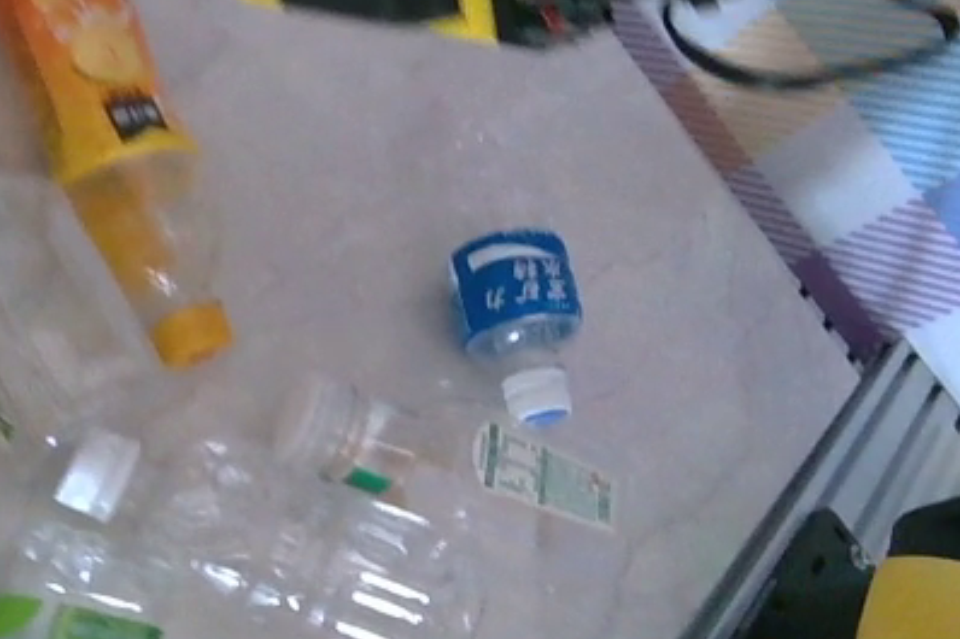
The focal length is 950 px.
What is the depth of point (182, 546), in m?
0.368
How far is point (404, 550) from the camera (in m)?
0.424
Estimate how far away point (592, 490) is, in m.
0.421
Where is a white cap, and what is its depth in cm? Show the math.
Location: (539, 396)
Opposite edges: (508, 402), (567, 391)
Span in the image = √((567 - 508)² + (402 - 391)²) = 60 px
True span ≈ 2.9 cm
Depth = focal length × true span / span in the image = 950 × 2.9 / 60 = 45.9 cm
